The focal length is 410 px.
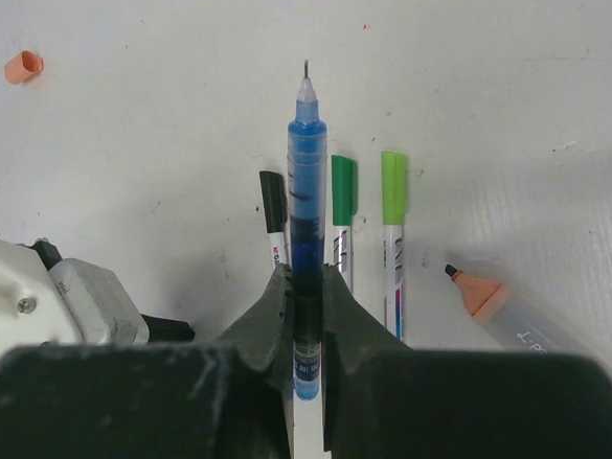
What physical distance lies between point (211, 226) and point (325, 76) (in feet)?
0.440

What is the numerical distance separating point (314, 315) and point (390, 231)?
0.113 meters

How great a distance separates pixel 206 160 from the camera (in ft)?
1.005

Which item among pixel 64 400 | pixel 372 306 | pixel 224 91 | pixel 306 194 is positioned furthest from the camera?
pixel 224 91

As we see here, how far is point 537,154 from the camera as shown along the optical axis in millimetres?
193

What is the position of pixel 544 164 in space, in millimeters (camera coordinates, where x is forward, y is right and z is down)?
(191, 114, -31)

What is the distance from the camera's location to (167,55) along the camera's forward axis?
329 millimetres

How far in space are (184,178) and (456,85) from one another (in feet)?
0.681

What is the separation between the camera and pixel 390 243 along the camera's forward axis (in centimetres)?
22.3

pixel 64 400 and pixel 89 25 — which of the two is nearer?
pixel 64 400

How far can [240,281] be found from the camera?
290 mm

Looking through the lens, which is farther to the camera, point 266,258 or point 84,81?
point 84,81

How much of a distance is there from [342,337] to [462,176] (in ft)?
0.513

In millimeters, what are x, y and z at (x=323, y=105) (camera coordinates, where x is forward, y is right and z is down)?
(254, 11, -78)

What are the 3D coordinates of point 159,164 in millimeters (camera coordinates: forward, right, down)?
(335, -120, -53)

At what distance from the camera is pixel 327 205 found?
9.96 inches

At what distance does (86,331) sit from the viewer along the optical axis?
0.146m

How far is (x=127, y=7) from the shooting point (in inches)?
14.06

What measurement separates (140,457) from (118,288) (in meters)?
0.157

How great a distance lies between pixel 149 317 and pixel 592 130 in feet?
0.914

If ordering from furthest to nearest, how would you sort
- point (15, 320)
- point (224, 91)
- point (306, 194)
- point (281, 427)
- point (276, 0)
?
1. point (224, 91)
2. point (276, 0)
3. point (15, 320)
4. point (306, 194)
5. point (281, 427)

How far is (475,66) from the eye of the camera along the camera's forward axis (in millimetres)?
208

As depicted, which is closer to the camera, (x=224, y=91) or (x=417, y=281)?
(x=417, y=281)
